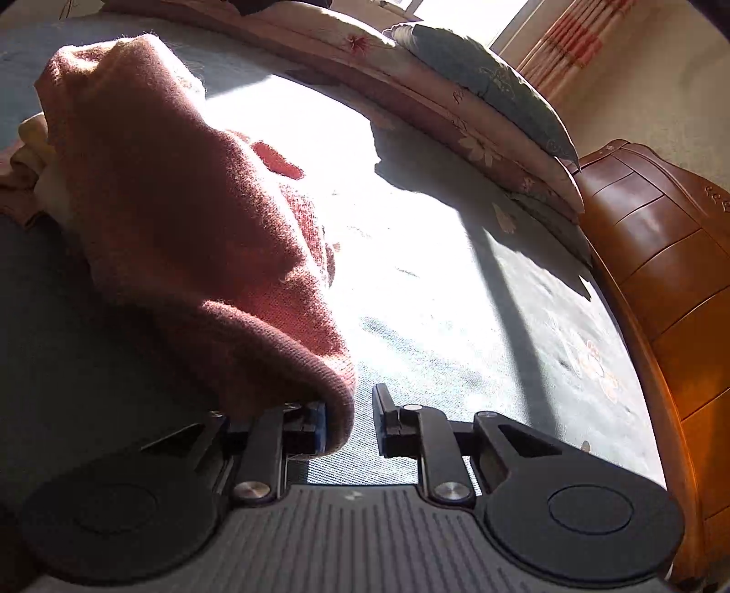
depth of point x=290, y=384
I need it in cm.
12 cm.
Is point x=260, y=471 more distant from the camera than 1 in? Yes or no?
Yes.
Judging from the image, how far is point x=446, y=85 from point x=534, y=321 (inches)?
29 in.
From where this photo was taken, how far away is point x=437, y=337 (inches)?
12 in.
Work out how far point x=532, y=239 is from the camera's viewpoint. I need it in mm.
726 mm.
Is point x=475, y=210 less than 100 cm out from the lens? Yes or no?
Yes.
